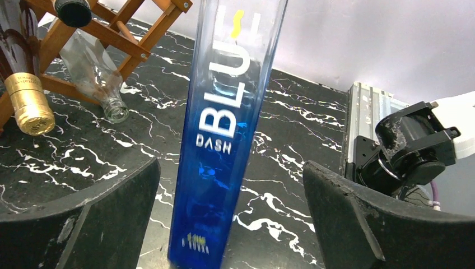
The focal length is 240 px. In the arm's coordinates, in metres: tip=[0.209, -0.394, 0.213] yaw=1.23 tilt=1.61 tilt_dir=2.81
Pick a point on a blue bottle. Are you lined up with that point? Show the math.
Blue bottle: at (240, 24)
Spot straight below the gripper: (212, 226)
Gap right in the image ≈ -0.002 m
Gap up in the image ≈ 0.085 m
Image right, in the arm's axes = (cos(yaw), sin(yaw)) = (cos(1.23), sin(1.23)) = (0.334, 0.942)
Image up, in the arm's axes = (-sin(yaw), cos(yaw)) = (-0.942, 0.334)
Move = gap right · image right + gap up · image up = -0.002 · (0.334, 0.942) + 0.085 · (-0.942, 0.334) = (-0.081, 0.027) m
Goal = tip + move = (0.209, -0.394) + (-0.081, 0.027) = (0.128, -0.367) m
Distance to move = √((-0.081)² + 0.027²) = 0.085 m
Lined up (within 0.02 m)? 0.085 ≥ 0.02, so no
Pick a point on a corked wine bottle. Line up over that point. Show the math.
Corked wine bottle: at (74, 19)
Spot straight below the gripper: (212, 226)
Gap right in the image ≈ -0.150 m
Gap up in the image ≈ 0.147 m
Image right, in the arm's axes = (cos(yaw), sin(yaw)) = (cos(1.23), sin(1.23)) = (0.334, 0.942)
Image up, in the arm's axes = (-sin(yaw), cos(yaw)) = (-0.942, 0.334)
Move = gap right · image right + gap up · image up = -0.150 · (0.334, 0.942) + 0.147 · (-0.942, 0.334) = (-0.189, -0.092) m
Goal = tip + move = (0.209, -0.394) + (-0.189, -0.092) = (0.020, -0.486) m
Distance to move = √((-0.189)² + (-0.092)²) = 0.210 m
Lined up before moving (within 0.02 m)? 0.210 ≥ 0.02, so no
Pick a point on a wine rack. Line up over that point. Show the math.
Wine rack: at (112, 33)
Spot straight below the gripper: (212, 226)
Gap right in the image ≈ -0.161 m
Gap up in the image ≈ 0.251 m
Image right, in the arm's axes = (cos(yaw), sin(yaw)) = (cos(1.23), sin(1.23)) = (0.334, 0.942)
Image up, in the arm's axes = (-sin(yaw), cos(yaw)) = (-0.942, 0.334)
Move = gap right · image right + gap up · image up = -0.161 · (0.334, 0.942) + 0.251 · (-0.942, 0.334) = (-0.290, -0.068) m
Goal = tip + move = (0.209, -0.394) + (-0.290, -0.068) = (-0.081, -0.462) m
Distance to move = √((-0.290)² + (-0.068)²) = 0.298 m
Lined up before moving (within 0.02 m)? 0.298 ≥ 0.02, so no
